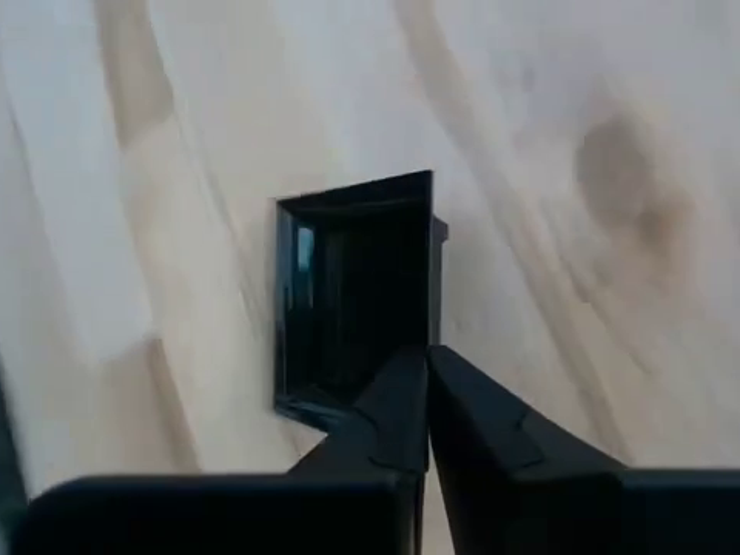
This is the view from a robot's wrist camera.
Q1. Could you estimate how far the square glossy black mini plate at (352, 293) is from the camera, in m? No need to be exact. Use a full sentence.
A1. The square glossy black mini plate at (352, 293) appears at a camera distance of 0.14 metres.

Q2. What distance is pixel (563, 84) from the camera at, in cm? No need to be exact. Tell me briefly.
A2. Pixel (563, 84) is at a depth of 13 centimetres.

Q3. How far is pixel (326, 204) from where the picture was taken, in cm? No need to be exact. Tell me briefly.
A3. Pixel (326, 204) has a depth from the camera of 14 centimetres.

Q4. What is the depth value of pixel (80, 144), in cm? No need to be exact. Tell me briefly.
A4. The depth of pixel (80, 144) is 20 centimetres.

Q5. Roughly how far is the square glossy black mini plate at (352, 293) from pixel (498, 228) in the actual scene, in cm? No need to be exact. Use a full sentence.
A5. In the real scene, the square glossy black mini plate at (352, 293) and pixel (498, 228) are separated by 4 centimetres, point to point.

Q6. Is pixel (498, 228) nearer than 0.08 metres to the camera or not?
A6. nope

